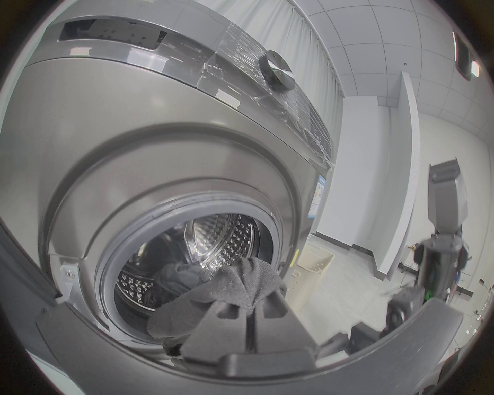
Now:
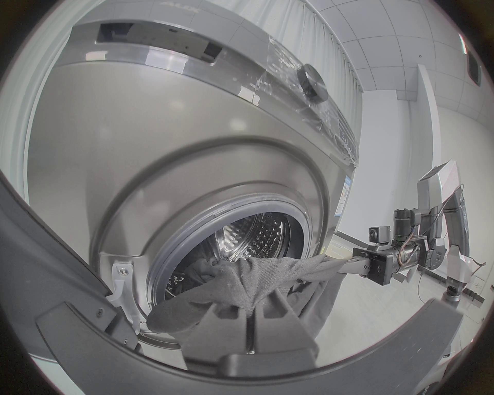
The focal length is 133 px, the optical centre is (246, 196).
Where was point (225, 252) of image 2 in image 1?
[198, 256]
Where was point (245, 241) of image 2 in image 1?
[219, 244]
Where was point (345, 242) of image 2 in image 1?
[325, 243]
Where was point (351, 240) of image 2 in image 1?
[331, 241]
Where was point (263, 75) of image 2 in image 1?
[211, 58]
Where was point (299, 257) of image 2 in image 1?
[270, 260]
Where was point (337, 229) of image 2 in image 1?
[315, 230]
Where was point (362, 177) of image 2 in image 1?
[341, 180]
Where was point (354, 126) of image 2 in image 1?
[333, 130]
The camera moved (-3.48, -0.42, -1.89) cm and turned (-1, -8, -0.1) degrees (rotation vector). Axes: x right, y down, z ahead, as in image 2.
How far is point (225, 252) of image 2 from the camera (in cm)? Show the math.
In image 1: (198, 256)
Lens distortion: too large to triangulate
Depth by eye ~ 53.1 cm
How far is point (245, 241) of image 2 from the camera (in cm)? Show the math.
In image 1: (219, 244)
Lens distortion: small
Without the rotation = (219, 244) rotated by (1, 8, 0.1) degrees = (238, 241)
Parallax in x = 238 - 245 = -7 px, too small to triangulate
Depth by eye ~ 58.3 cm
